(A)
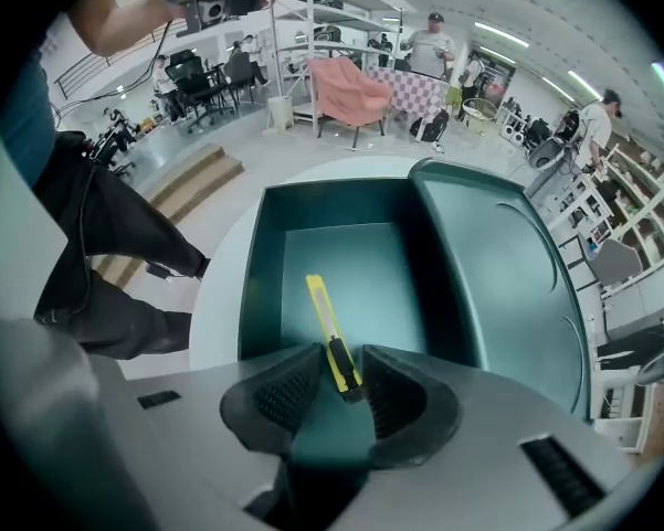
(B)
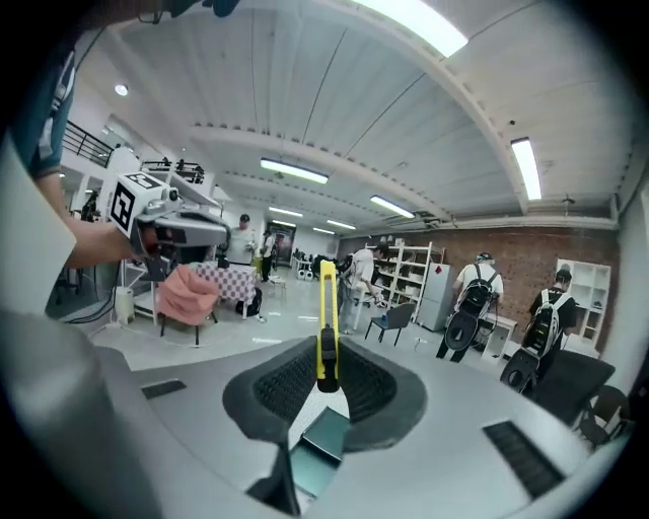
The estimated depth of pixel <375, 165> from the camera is 259cm.
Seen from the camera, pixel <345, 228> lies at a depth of 614cm.
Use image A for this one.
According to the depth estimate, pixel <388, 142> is 172cm from the camera.
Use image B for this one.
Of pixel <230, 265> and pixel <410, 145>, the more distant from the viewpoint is pixel <230, 265>.
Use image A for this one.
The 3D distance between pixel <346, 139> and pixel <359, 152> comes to 36cm.
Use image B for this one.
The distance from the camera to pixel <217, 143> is 231cm.
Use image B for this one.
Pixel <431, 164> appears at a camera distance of 205cm.
